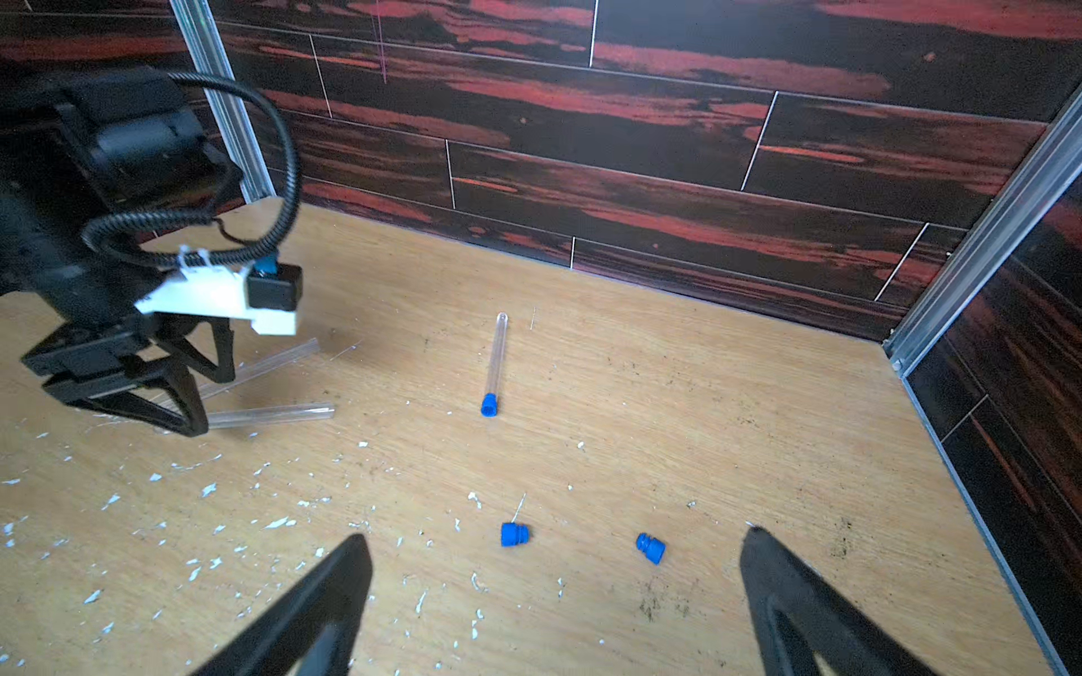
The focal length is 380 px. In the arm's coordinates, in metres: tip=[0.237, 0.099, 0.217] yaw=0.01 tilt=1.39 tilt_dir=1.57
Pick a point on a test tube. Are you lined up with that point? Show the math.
Test tube: pixel (490, 407)
Spot straight below the gripper: below the picture
Error right in the picture ≈ -0.048 m
Error up in the picture ≈ 0.220 m
Picture right, in the arm's axes = (cos(yaw), sin(yaw)) = (cos(0.01), sin(0.01)) = (1.000, 0.010)
Picture up, in the arm's axes = (-sin(yaw), cos(yaw)) = (-0.010, 1.000)
Move = error right · picture right + error up · picture up = -0.048 · (1.000, 0.010) + 0.220 · (-0.010, 1.000) = (-0.050, 0.220) m
Goal = tip + move = (0.237, 0.099) + (-0.050, 0.220) = (0.187, 0.319) m
Length of the move = √((-0.050)² + 0.220²) = 0.226 m
Lined up (within 0.02 m)? 0.226 ≥ 0.02, so no
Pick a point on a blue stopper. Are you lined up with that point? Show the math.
Blue stopper: pixel (651, 547)
Spot straight below the gripper: below the picture
Error right in the picture ≈ 0.093 m
Error up in the picture ≈ 0.098 m
Picture right, in the arm's axes = (cos(yaw), sin(yaw)) = (cos(0.01), sin(0.01)) = (1.000, 0.010)
Picture up, in the arm's axes = (-sin(yaw), cos(yaw)) = (-0.010, 1.000)
Move = error right · picture right + error up · picture up = 0.093 · (1.000, 0.010) + 0.098 · (-0.010, 1.000) = (0.092, 0.099) m
Goal = tip + move = (0.237, 0.099) + (0.092, 0.099) = (0.329, 0.198) m
Length of the move = √(0.092² + 0.099²) = 0.135 m
Lined up (within 0.02 m)? 0.135 ≥ 0.02, so no
